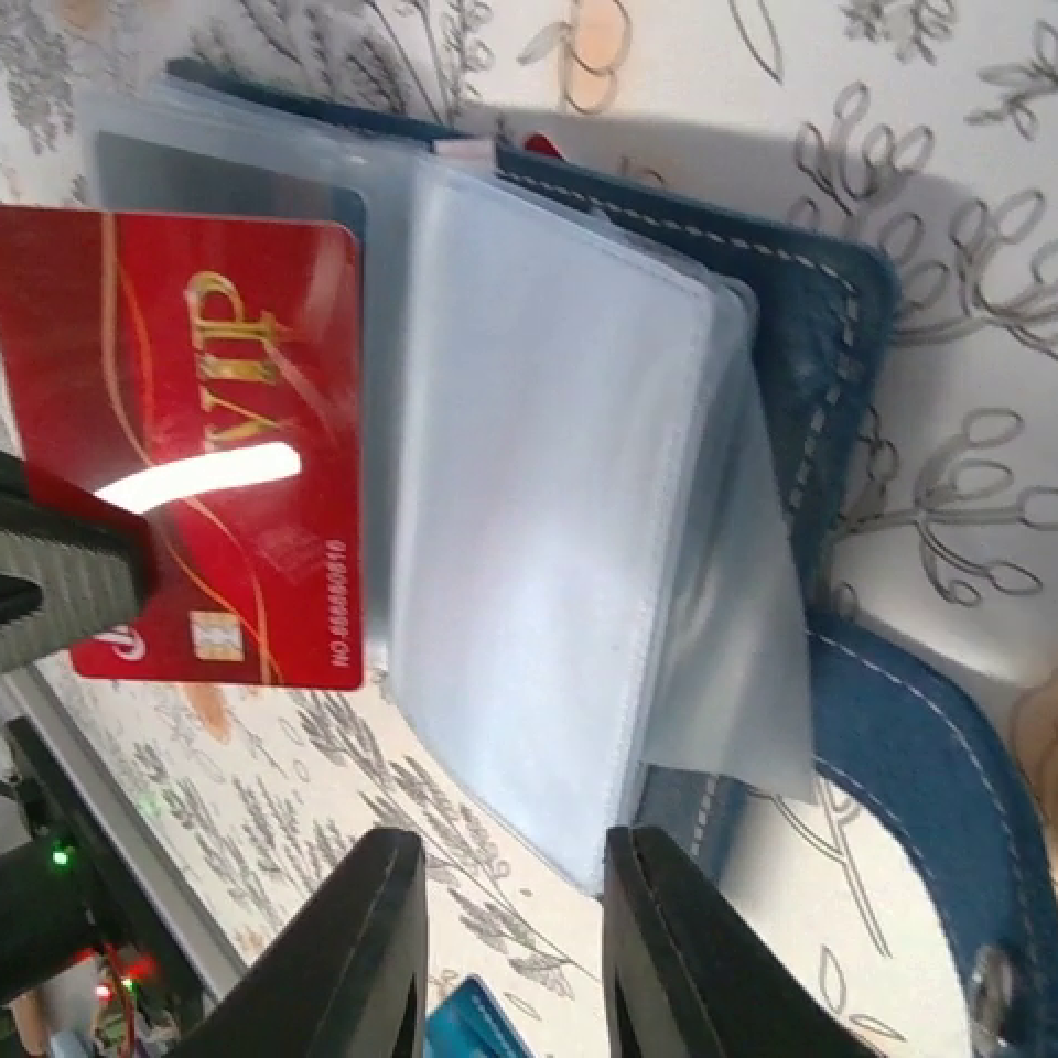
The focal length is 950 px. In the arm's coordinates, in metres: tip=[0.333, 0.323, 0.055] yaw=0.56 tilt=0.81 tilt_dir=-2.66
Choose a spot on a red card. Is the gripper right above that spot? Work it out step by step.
Red card: at (177, 320)
Going straight down, the gripper lands at: (756, 723)
Offset right in the image ≈ -0.080 m
Offset up in the image ≈ 0.045 m
Image right, in the arm's axes = (cos(yaw), sin(yaw)) = (cos(0.56), sin(0.56)) = (0.847, 0.531)
Image up, in the arm's axes = (-sin(yaw), cos(yaw)) = (-0.531, 0.847)
Move = offset right × image right + offset up × image up = -0.080 × (0.847, 0.531) + 0.045 × (-0.531, 0.847) = (-0.092, -0.004) m
Target = tip + move = (0.333, 0.323) + (-0.092, -0.004) = (0.241, 0.319) m
Length of the move = √((-0.092)² + (-0.004)²) = 0.092 m
Lined up (within 0.02 m)? 0.092 ≥ 0.02, so no
